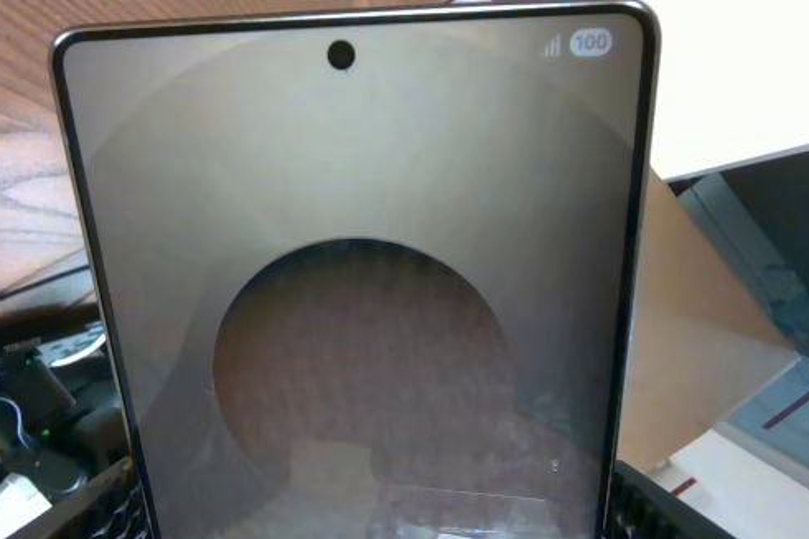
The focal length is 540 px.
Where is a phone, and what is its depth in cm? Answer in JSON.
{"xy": [358, 172], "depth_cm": 7.2}
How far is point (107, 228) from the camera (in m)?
0.075
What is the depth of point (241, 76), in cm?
6.8
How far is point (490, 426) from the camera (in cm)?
8.3
